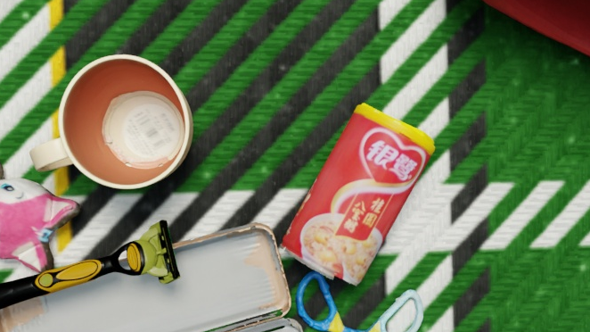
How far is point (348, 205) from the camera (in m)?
0.574
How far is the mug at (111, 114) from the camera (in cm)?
56.5
